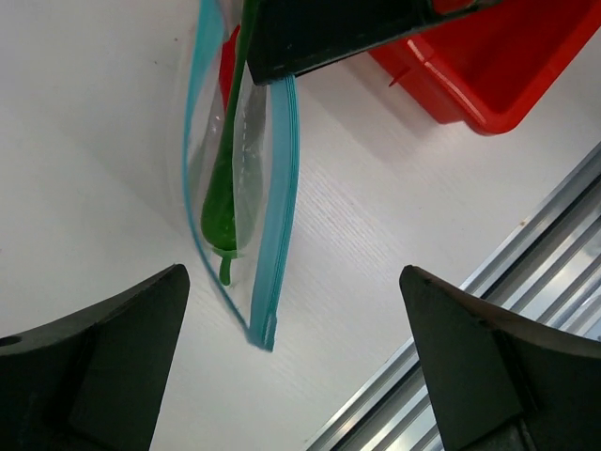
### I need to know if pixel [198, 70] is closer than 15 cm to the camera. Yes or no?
No

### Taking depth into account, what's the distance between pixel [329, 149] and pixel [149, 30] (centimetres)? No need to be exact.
Looks like 16 cm.

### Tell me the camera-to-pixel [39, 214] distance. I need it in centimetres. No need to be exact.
Estimated at 28 cm.

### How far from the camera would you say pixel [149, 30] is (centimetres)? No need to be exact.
I'd estimate 27 cm.

